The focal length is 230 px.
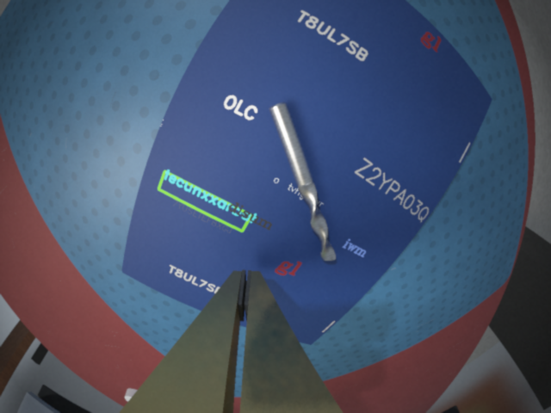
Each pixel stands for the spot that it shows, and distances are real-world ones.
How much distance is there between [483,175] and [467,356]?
0.46 m

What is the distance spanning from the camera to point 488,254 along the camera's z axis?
0.17m

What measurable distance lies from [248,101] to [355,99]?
4.8 centimetres

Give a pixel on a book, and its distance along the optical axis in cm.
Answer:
[356,137], 9.8 cm

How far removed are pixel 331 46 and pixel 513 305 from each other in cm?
191.0

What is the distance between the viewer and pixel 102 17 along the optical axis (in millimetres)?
79

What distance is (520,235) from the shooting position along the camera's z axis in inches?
6.45

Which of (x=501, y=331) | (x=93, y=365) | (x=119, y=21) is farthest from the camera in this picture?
(x=501, y=331)

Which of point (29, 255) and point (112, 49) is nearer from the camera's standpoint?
point (112, 49)

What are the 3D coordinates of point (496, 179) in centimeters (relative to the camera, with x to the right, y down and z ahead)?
(19.3, -2.4, 13.2)

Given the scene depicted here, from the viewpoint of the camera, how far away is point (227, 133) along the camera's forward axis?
9.6cm

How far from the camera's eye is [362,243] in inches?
4.76

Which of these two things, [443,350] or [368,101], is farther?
[443,350]

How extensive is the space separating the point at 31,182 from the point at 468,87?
332mm

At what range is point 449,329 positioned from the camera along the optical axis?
0.715 ft

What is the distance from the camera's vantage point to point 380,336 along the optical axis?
19.8cm

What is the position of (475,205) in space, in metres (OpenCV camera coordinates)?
(0.169, -0.001, 0.141)

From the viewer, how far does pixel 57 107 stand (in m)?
0.10
